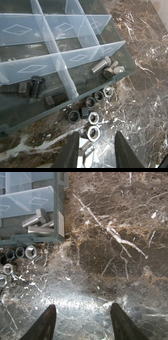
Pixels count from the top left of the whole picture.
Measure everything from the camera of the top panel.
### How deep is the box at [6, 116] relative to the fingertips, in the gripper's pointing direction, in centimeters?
4.0 centimeters

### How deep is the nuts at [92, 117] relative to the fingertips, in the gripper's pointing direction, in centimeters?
7.5 centimeters

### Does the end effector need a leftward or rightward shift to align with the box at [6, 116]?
left

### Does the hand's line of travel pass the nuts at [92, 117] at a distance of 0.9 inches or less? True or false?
false

